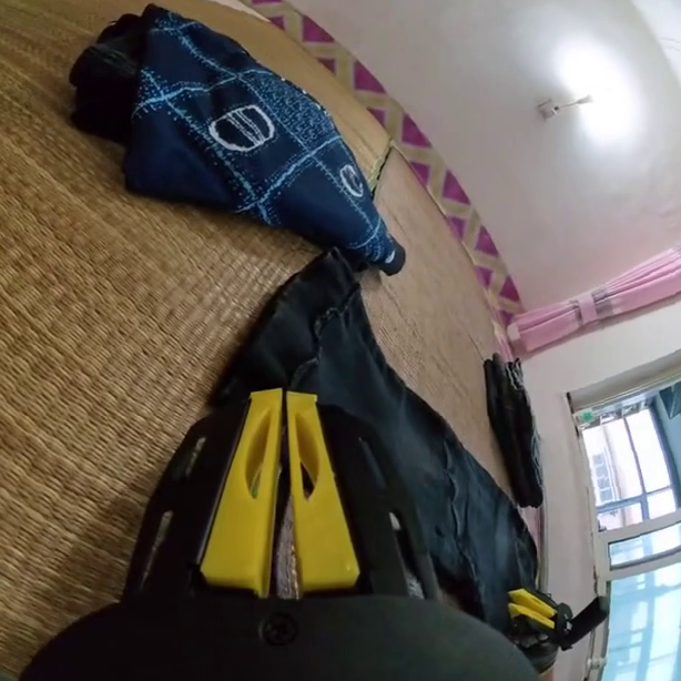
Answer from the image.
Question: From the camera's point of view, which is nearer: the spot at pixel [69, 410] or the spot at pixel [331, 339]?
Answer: spot at pixel [69, 410]

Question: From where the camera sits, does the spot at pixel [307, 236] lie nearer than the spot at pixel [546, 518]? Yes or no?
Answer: Yes

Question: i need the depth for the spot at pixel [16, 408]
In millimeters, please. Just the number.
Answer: 102

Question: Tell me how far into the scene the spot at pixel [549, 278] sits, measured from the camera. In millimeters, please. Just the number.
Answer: 2470

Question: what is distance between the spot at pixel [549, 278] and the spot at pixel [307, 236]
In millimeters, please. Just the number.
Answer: 2842

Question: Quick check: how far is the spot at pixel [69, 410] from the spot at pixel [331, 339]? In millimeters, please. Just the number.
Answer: 264

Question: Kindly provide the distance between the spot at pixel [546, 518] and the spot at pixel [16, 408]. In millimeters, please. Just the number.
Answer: 2275

